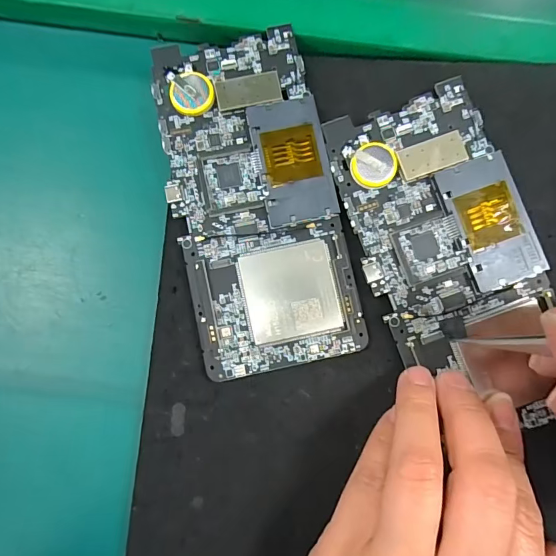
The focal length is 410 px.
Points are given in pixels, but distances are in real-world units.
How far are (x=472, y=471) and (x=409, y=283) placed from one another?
7.8cm

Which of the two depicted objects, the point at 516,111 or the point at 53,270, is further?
the point at 53,270

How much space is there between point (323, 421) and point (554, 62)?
0.649ft

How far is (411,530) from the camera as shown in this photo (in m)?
0.13

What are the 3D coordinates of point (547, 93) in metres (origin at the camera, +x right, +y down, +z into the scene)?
(0.124, -0.085, 0.187)

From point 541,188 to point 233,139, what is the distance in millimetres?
145

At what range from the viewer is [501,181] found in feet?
0.59

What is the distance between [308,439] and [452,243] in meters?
0.11

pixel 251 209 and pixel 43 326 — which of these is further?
pixel 43 326

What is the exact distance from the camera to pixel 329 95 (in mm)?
192

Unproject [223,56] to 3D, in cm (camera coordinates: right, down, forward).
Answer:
(-2.6, -10.4, 19.1)

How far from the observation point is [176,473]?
0.18m

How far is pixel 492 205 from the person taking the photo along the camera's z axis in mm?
181

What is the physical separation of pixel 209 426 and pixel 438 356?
0.347 feet

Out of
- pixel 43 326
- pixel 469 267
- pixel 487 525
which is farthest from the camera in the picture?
pixel 43 326

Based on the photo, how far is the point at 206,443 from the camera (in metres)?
0.18

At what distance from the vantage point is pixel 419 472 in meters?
0.13

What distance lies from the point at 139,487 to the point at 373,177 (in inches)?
6.73

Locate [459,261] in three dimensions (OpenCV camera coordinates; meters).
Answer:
(0.081, -0.008, 0.181)

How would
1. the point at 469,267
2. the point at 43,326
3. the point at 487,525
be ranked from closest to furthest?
the point at 487,525
the point at 469,267
the point at 43,326

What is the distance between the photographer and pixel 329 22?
0.20 meters

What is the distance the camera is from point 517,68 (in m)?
0.19

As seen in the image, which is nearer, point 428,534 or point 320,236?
point 428,534
